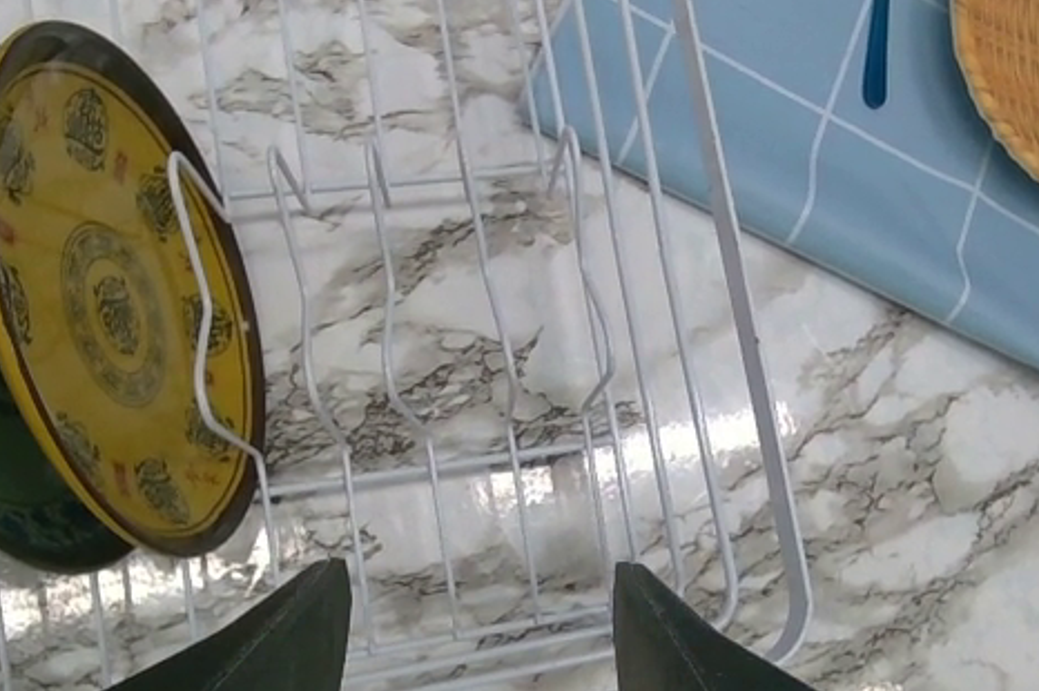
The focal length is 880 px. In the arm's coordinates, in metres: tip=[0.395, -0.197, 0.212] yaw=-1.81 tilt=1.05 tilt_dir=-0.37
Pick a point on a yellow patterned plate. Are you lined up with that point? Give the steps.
Yellow patterned plate: pixel (88, 286)
Going straight down, the gripper lands at: (386, 600)
Error right in the image ≈ -0.093 m
Error up in the image ≈ 0.085 m
Image right, in the arm's axes = (cos(yaw), sin(yaw)) = (cos(-1.81), sin(-1.81)) = (-0.237, -0.972)
Image up, in the arm's axes = (-sin(yaw), cos(yaw)) = (0.972, -0.237)
Move = error right * image right + error up * image up = -0.093 * (-0.237, -0.972) + 0.085 * (0.972, -0.237) = (0.105, 0.070) m
Target = tip + move = (0.395, -0.197) + (0.105, 0.070) = (0.500, -0.127) m
Length of the move = sqrt(0.105^2 + 0.070^2) = 0.126 m
Lined up (within 0.02 m)? 0.126 >= 0.02, so no
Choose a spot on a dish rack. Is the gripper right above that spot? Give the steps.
Dish rack: pixel (344, 72)
Going straight down, the gripper lands at: (386, 600)
Error right in the image ≈ -0.023 m
Error up in the image ≈ 0.214 m
Image right, in the arm's axes = (cos(yaw), sin(yaw)) = (cos(-1.81), sin(-1.81)) = (-0.237, -0.972)
Image up, in the arm's axes = (-sin(yaw), cos(yaw)) = (0.972, -0.237)
Move = error right * image right + error up * image up = -0.023 * (-0.237, -0.972) + 0.214 * (0.972, -0.237) = (0.213, -0.028) m
Target = tip + move = (0.395, -0.197) + (0.213, -0.028) = (0.608, -0.225) m
Length of the move = sqrt(0.213^2 + (-0.028)^2) = 0.215 m
Lined up (within 0.02 m)? 0.215 >= 0.02, so no
